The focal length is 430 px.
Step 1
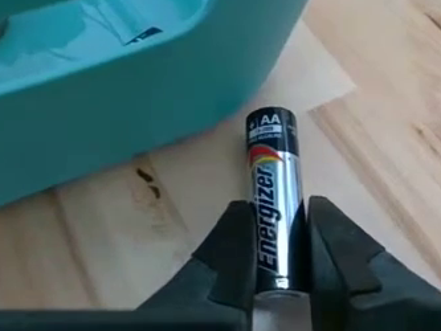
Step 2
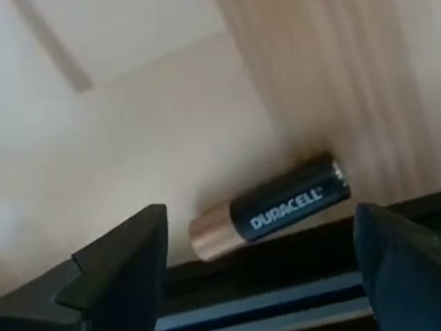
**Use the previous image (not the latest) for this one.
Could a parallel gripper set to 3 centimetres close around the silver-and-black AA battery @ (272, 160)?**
yes

